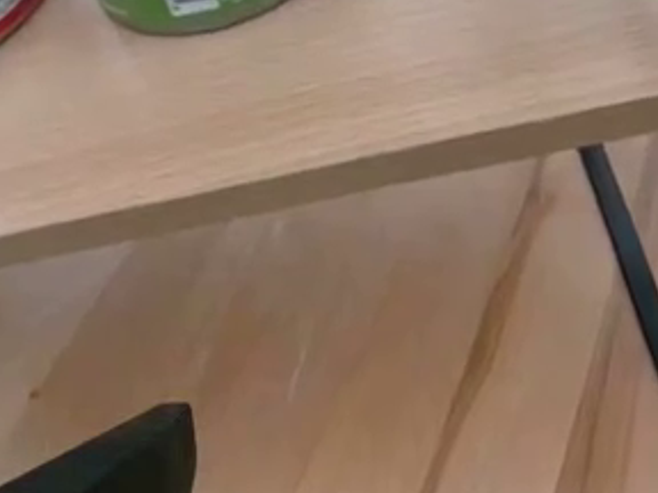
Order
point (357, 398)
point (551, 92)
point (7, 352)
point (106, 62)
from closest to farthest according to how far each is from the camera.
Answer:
point (551, 92) → point (106, 62) → point (357, 398) → point (7, 352)

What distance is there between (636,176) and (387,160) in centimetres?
20.8

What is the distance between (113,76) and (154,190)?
0.055 m

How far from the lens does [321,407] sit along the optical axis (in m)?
0.311

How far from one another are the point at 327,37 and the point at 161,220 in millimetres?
73

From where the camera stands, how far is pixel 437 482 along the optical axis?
27.8cm

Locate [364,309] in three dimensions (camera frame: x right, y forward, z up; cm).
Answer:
(1.6, 33.7, -2.9)

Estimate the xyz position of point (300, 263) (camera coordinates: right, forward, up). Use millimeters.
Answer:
(-14, 363, -9)

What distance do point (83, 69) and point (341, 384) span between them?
16.0 centimetres

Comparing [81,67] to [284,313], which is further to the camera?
[284,313]

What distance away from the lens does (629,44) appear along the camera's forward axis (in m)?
0.190

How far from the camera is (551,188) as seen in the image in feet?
1.170

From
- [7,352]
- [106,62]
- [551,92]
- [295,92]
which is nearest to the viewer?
[551,92]

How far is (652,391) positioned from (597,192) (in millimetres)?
106

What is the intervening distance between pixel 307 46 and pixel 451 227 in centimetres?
15.8

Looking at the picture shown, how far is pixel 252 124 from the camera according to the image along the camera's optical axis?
0.674ft

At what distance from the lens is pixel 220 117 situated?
0.210 m

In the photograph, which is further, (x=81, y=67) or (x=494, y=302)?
(x=494, y=302)

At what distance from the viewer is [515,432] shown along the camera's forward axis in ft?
0.931

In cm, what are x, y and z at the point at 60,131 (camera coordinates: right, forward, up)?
(-7.8, 22.3, 3.3)

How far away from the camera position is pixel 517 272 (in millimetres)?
331

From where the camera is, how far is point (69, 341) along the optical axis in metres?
0.366

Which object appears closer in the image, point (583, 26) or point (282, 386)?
point (583, 26)
